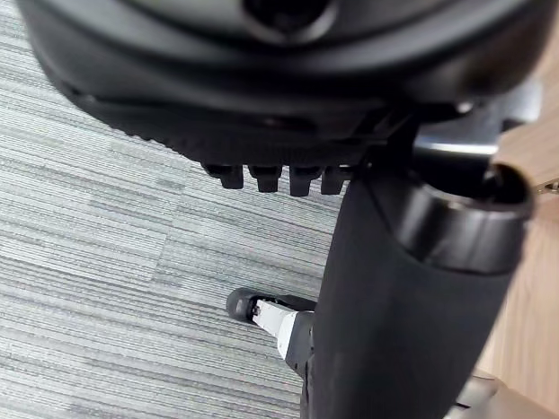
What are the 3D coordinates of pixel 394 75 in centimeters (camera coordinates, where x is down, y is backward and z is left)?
(-2.0, -4.1, -1.7)

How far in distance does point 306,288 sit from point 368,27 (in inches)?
18.92

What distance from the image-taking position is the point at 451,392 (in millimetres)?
57

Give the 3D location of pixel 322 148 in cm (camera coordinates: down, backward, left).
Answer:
(-1.4, -6.2, -1.0)

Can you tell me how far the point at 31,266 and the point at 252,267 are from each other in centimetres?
36.8

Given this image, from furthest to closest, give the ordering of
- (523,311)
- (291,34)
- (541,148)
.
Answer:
(523,311), (541,148), (291,34)

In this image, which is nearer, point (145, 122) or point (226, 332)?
point (145, 122)

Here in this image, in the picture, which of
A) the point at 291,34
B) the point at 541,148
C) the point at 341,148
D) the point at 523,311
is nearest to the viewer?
the point at 291,34

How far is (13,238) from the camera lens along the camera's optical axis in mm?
465

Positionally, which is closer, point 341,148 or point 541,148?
point 341,148

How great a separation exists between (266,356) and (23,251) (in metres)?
0.448

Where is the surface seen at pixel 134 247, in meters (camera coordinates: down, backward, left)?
(0.067, -0.477, 0.253)

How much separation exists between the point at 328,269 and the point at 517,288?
54.7 centimetres

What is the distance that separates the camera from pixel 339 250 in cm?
7.0

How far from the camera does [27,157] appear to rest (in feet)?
1.618

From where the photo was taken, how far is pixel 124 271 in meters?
0.469

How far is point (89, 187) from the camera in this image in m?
0.491

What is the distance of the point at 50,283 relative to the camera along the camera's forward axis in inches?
17.96

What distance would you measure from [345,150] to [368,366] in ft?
0.166

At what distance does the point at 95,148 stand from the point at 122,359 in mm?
371

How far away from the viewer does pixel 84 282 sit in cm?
46.1

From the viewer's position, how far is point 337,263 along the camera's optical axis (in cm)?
6.9

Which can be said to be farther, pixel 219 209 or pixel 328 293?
pixel 219 209
